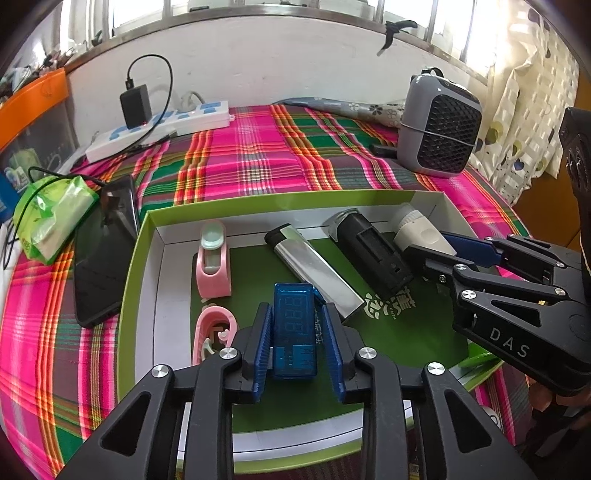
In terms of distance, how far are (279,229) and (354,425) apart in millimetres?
131

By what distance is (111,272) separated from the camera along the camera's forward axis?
0.414 feet

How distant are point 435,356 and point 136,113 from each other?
450 mm

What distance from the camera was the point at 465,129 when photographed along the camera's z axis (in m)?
0.19

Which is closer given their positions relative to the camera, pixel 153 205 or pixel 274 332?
pixel 274 332

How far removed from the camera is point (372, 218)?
0.17 meters

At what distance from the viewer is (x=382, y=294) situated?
13.7 cm

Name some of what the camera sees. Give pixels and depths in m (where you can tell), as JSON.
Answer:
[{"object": "green tissue pack", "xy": [55, 214]}, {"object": "silver lighter", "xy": [314, 273], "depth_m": 0.136}, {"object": "blue USB meter", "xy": [294, 325], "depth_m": 0.108}, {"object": "black block", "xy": [369, 251], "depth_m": 0.140}, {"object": "shallow green-rimmed box", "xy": [148, 229], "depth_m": 0.126}, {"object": "black phone", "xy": [103, 251], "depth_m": 0.135}]

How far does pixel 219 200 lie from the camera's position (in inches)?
5.32

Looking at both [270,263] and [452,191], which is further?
[452,191]

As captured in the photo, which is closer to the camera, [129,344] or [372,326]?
[129,344]

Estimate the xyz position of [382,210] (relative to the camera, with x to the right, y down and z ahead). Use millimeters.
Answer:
(70, -32, 171)

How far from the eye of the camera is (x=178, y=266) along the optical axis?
0.14 meters

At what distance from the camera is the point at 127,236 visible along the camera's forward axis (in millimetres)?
146

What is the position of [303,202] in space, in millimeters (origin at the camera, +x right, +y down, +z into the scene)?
(6, -33, 151)

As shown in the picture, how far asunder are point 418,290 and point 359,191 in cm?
8.3

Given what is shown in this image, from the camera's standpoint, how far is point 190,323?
12.0cm

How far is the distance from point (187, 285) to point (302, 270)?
7.4 centimetres
